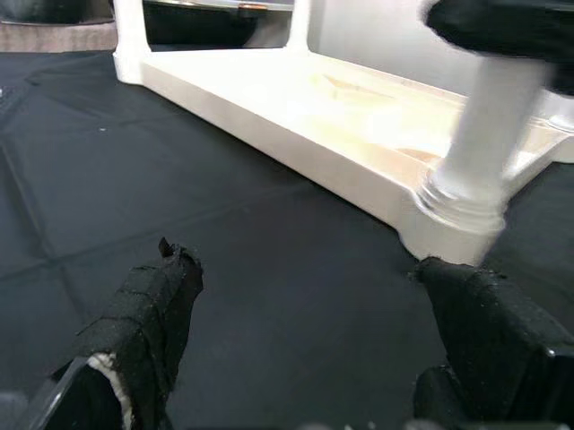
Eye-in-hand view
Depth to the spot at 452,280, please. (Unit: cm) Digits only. 9
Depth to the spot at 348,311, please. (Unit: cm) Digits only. 18
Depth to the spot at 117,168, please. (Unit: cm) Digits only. 28
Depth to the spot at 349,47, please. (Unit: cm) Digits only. 77
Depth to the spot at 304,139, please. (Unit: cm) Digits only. 29
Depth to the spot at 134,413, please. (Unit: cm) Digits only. 7
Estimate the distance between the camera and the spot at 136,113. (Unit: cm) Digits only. 38
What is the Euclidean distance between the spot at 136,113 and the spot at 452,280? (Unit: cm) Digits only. 37
